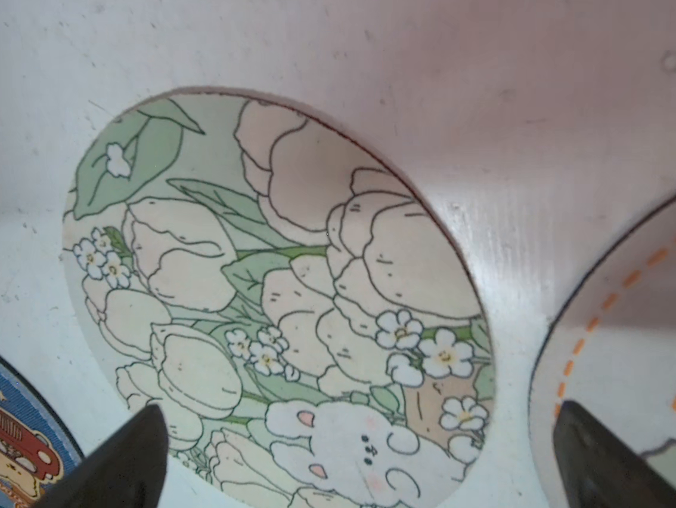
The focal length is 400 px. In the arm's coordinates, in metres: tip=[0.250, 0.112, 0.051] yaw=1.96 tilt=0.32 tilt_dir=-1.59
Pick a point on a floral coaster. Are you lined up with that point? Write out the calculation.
Floral coaster: pixel (275, 304)
Going straight down, the gripper lands at: (406, 319)
Gap right in the image: about -0.049 m
Gap up in the image: about -0.004 m
Image right, in the arm's axes = (cos(yaw), sin(yaw)) = (cos(1.96), sin(1.96)) = (-0.379, 0.925)
Image up, in the arm's axes = (-sin(yaw), cos(yaw)) = (-0.925, -0.379)
Move = gap right * image right + gap up * image up = -0.049 * (-0.379, 0.925) + (-0.004) * (-0.925, -0.379) = (0.022, -0.044) m
New position = tip + move = (0.250, 0.112) + (0.022, -0.044) = (0.272, 0.068) m
Length of the move = sqrt(0.022^2 + (-0.044)^2) = 0.049 m
Lined up (within 0.02 m)? 0.049 >= 0.02, so no
